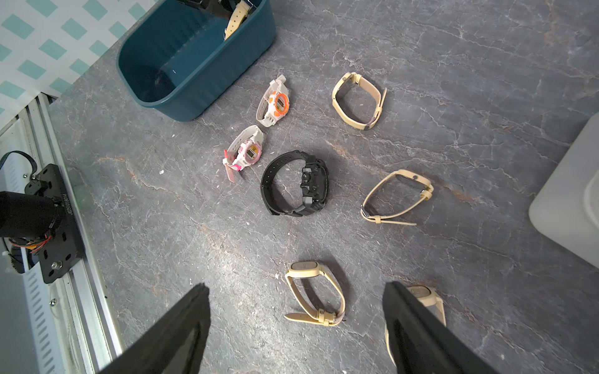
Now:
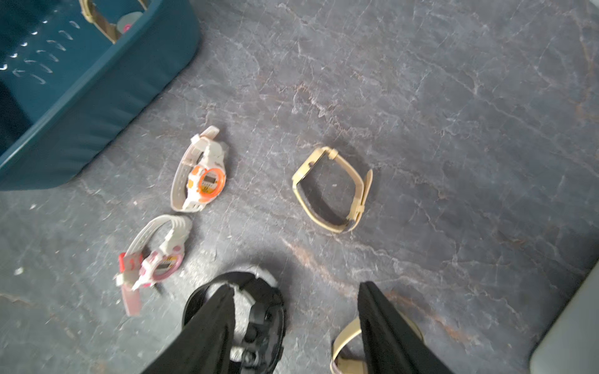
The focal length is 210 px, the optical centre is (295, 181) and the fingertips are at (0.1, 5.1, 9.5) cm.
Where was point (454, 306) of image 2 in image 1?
[458, 176]
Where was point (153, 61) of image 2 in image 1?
[252, 41]
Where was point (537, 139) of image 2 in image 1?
[514, 59]
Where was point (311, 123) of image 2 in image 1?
[344, 70]
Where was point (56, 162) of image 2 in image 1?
[190, 105]
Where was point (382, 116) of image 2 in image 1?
[394, 60]
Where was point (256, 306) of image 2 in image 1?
[307, 163]
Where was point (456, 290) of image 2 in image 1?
[459, 164]
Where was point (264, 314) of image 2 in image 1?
[313, 166]
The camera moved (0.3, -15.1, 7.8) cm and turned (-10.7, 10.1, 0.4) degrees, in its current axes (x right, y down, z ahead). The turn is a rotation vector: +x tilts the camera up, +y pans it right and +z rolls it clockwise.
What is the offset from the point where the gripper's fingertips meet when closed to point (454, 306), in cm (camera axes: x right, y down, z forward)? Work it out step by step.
Match in image 1: (458, 176)
Lens distortion: small
With the camera's turn undone = (458, 176) rotated by (10.7, -10.1, -0.4) degrees = (408, 138)
Shift in y = 138 - 306 = -168 px
Pixels from centre = 138 - 181 = -43 px
Depth = (focal length * move down - pixels from centre * move ahead) / shift = (210 * (-15.1) - (-43) * 7.8) / (-168) = (-3171 - (-335.4)) / (-168) = -2835.6 / (-168) = 16.9 cm
Right of the camera ~ 12.9 cm
Down from the camera ~ 9.5 cm
From the fingertips = (right, down, depth) - fingertips = (12.9, 9.5, 16.9) - (0.1, 5.1, 9.5) = (12.8, 4.4, 7.4) cm
Is that point where the fingertips would close? no
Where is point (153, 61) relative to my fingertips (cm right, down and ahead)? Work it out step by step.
Match in image 1: (252, 41)
Lens distortion: small, but non-square pixels can throw off triangulation
Depth ~ 17.3 cm
Right of the camera ~ -11.8 cm
Down from the camera ~ -9.2 cm
From the fingertips = (right, down, depth) - fingertips = (-11.8, -9.2, 17.3) - (0.1, 5.1, 9.5) = (-11.9, -14.3, 7.8) cm
Is that point where the fingertips would close? no
